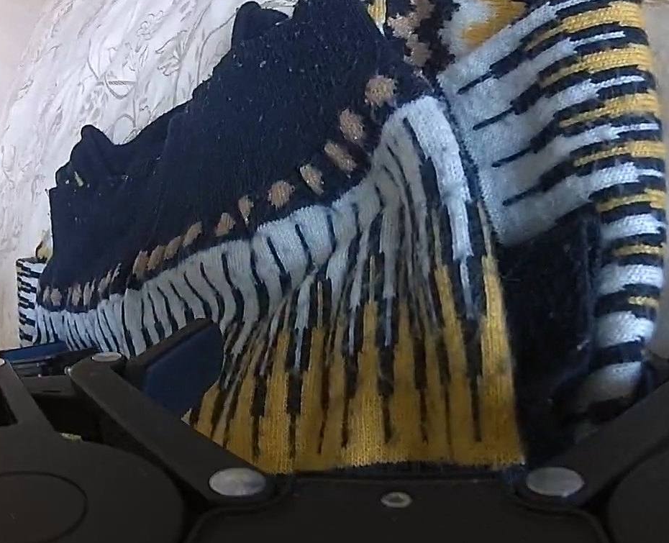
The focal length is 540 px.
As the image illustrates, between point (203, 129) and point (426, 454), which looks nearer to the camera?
point (426, 454)

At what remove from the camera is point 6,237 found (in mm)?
521

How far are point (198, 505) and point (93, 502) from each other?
13 mm

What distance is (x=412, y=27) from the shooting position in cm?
16.5

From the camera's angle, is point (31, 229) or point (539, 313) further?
point (31, 229)

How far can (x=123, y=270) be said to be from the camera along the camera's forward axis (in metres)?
0.249

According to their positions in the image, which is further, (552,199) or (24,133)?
(24,133)

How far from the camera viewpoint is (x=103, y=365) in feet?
0.303

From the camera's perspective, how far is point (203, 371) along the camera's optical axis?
12.7 centimetres

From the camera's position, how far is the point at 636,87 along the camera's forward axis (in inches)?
4.03

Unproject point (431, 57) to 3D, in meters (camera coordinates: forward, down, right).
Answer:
(0.158, -0.067, 0.030)

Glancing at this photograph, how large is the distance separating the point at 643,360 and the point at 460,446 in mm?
43

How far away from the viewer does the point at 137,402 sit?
0.264 ft

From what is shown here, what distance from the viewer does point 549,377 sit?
0.345 ft

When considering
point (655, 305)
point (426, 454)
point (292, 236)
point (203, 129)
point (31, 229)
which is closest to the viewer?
point (655, 305)

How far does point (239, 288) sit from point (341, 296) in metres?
0.051

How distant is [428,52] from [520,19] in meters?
0.042

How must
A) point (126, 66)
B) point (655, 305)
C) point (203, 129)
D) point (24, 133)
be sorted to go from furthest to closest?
point (24, 133)
point (126, 66)
point (203, 129)
point (655, 305)

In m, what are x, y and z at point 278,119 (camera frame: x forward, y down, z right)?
(0.186, -0.054, -0.021)

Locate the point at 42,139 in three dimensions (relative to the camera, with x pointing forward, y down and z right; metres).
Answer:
(0.512, -0.131, -0.324)

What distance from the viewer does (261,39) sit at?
20.1 cm

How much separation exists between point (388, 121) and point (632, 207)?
0.231 ft

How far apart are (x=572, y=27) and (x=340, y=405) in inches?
4.40
